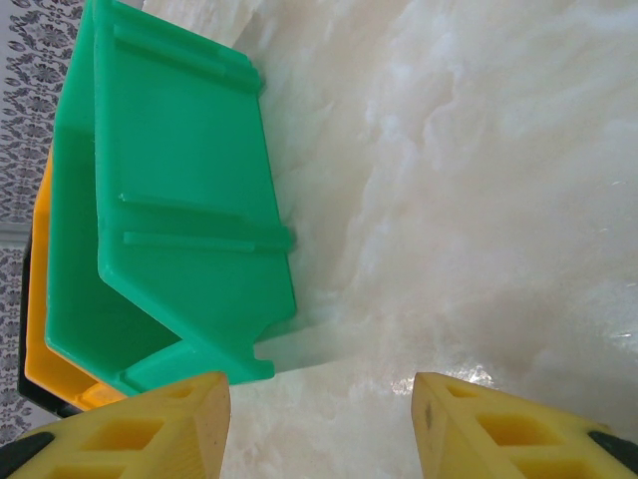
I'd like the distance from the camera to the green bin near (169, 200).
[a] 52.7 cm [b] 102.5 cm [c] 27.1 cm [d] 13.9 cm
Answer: d
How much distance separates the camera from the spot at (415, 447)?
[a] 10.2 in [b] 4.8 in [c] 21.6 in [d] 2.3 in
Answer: b
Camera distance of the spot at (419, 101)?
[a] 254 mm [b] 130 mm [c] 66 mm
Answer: b
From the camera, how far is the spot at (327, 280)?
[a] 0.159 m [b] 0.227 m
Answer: a
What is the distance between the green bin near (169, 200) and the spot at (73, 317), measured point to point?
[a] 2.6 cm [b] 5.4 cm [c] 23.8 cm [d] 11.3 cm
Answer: d
